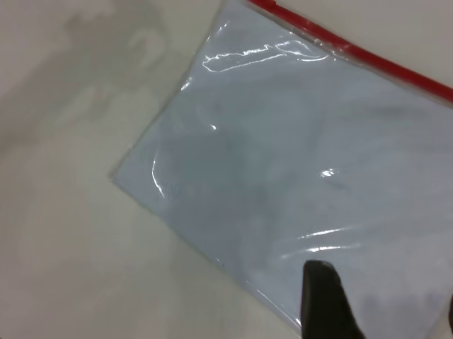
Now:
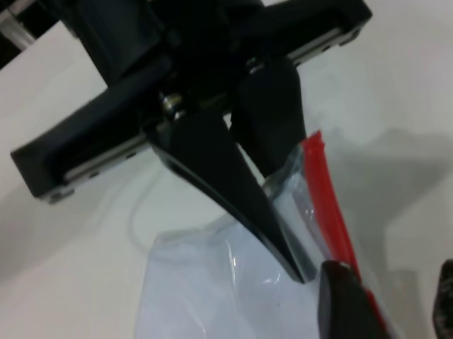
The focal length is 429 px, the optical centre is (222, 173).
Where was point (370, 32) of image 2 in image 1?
out of view
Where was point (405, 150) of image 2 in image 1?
[245, 44]
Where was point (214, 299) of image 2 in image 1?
[162, 162]
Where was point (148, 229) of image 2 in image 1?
[97, 142]
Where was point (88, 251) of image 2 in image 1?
[53, 174]
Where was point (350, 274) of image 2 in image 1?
on the gripper
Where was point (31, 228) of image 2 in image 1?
out of view
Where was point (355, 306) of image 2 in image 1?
on the gripper
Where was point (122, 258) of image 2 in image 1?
[85, 167]
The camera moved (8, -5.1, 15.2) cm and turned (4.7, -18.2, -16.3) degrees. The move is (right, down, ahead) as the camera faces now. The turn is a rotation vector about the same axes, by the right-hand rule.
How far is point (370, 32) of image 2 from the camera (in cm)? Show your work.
In image 1: out of view, so can't triangulate
Depth by eye ≈ 31.9 cm
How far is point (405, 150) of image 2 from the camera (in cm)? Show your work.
In image 1: (245, 44)
Lens distortion: small
With the camera's turn undone = (245, 44) rotated by (-4.7, 18.2, 16.3) degrees = (419, 105)
Disparity in y = 105 − 150 = -45 px
Pixels from centre = 105 − 173 = -68 px
Depth = (focal length × move down − pixels from centre × move ahead) / disparity = (429 × (-5.1) − (-68) × 15.2) / (-45) = (-2187.9 − (-1033.6)) / (-45) = -1154.3 / (-45) = 25.7 cm
